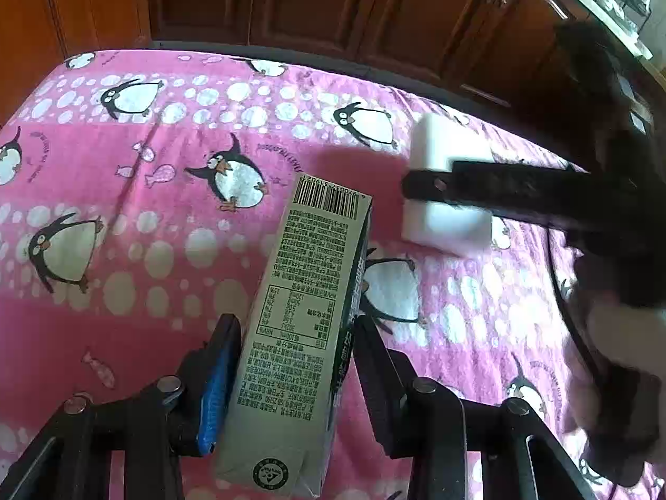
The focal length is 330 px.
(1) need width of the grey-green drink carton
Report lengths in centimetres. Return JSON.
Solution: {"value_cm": 3.5}
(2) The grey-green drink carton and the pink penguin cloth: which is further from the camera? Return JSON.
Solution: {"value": "pink penguin cloth"}
